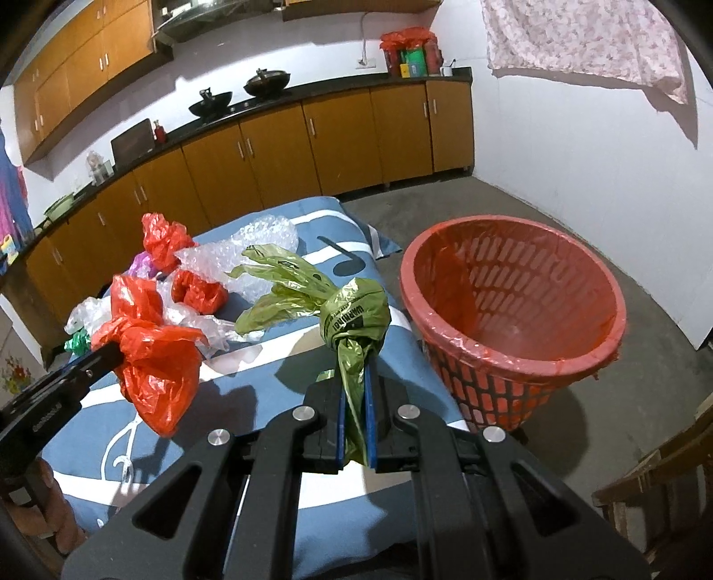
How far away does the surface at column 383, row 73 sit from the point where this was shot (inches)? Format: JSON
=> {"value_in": 65.7}
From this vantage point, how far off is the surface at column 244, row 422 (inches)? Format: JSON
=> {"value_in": 7.3}
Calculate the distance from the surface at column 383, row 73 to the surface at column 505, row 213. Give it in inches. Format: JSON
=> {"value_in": 57.0}
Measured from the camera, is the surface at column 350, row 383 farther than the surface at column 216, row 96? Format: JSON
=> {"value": false}
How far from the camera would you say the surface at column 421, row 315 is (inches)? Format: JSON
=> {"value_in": 9.5}
